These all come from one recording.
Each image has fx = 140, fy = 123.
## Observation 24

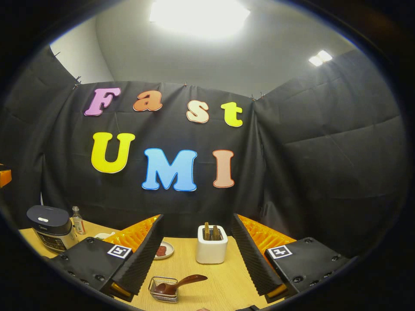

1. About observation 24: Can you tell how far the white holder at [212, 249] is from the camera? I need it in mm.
421 mm.
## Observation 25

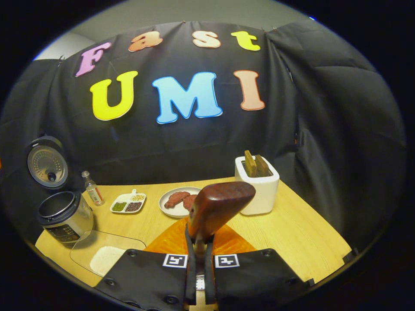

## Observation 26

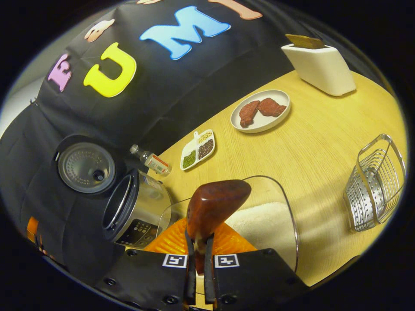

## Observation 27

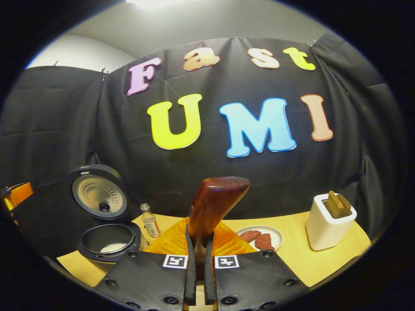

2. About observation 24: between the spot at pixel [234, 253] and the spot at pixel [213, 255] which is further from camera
The spot at pixel [234, 253].
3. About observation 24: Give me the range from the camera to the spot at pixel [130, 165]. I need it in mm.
855 mm.
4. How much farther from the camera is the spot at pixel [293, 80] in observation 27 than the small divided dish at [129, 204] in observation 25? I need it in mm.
103 mm.
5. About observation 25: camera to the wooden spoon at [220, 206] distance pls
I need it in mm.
72 mm.
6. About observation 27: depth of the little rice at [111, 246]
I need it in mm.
286 mm.
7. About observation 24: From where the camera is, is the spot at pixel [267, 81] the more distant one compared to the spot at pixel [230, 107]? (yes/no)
Yes.
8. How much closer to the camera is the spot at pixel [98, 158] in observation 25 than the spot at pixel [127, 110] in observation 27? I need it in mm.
114 mm.
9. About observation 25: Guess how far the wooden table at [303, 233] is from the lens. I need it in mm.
274 mm.
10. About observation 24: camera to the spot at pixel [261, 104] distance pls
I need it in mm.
1262 mm.
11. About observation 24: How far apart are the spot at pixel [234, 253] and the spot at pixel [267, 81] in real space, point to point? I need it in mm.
2597 mm.
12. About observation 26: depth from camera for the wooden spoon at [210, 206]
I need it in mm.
73 mm.
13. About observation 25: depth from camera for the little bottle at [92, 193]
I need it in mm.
460 mm.
